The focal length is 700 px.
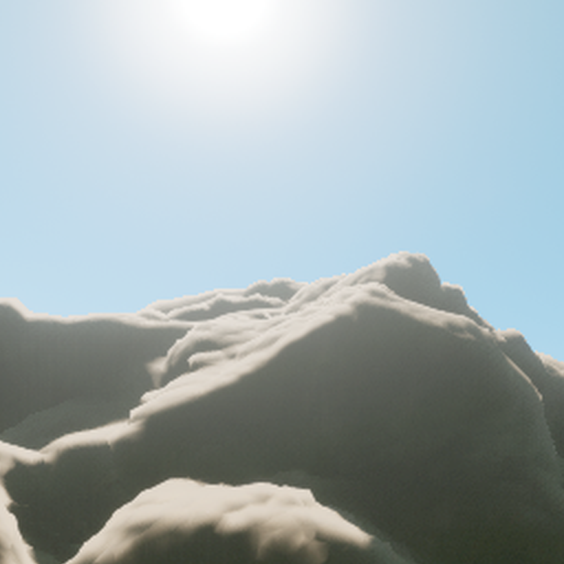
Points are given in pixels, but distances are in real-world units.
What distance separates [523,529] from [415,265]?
27.6m

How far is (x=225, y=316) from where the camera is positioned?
51.5 metres

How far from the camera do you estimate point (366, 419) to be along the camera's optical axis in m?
34.9

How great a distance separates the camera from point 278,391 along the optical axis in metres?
36.1

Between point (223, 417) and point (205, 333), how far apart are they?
35.7 feet

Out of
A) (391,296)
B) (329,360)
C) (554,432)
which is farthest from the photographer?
(554,432)

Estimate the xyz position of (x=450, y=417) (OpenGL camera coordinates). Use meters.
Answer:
(8.91, -7.26, -35.38)

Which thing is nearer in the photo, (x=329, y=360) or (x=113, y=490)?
(x=113, y=490)

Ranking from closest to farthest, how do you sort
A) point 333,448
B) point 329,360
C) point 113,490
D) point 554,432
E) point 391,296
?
point 113,490 < point 333,448 < point 329,360 < point 391,296 < point 554,432

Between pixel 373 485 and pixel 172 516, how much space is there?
1283cm

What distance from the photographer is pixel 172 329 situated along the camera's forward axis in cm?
4987

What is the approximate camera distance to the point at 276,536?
69.4 ft

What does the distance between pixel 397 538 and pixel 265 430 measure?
27.7 ft

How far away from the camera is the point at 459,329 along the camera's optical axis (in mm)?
40972

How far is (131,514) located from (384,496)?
12894mm

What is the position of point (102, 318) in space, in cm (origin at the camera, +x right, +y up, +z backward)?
(-1153, -281, -4891)

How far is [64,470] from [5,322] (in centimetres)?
2002

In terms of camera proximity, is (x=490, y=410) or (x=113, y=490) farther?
(x=490, y=410)

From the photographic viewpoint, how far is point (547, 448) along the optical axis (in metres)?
41.9

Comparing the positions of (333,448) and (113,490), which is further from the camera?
(333,448)

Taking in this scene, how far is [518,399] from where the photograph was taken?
132 feet

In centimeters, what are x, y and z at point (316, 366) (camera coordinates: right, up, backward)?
(206, -479, -3752)

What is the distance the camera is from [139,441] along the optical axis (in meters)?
31.5
